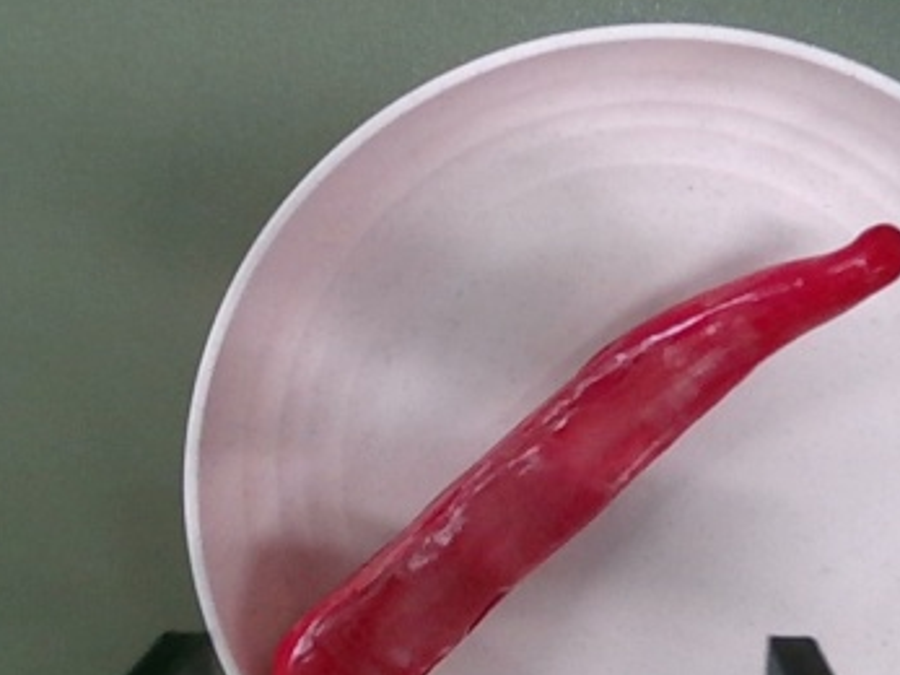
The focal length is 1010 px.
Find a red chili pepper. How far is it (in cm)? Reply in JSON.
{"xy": [574, 468], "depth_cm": 20.5}
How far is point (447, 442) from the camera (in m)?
0.226
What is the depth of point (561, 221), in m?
0.220
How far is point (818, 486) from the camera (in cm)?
22.4
